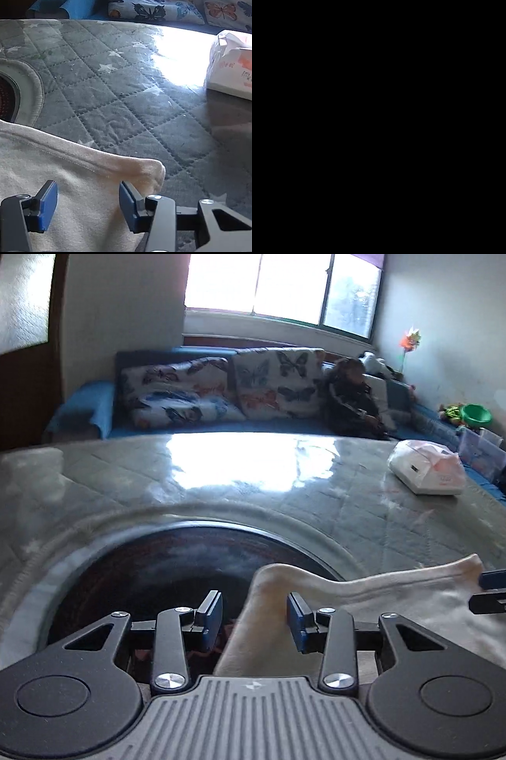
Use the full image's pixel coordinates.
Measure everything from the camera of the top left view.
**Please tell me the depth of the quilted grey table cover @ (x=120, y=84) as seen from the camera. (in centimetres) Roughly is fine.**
30 cm

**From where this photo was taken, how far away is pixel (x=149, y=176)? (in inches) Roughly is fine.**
7 in

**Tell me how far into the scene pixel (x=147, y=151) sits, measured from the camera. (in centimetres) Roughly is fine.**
22 cm

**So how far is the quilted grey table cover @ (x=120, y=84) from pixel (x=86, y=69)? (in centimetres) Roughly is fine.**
6 cm

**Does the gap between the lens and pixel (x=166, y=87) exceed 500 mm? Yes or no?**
No

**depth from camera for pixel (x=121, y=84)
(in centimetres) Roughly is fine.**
30 cm

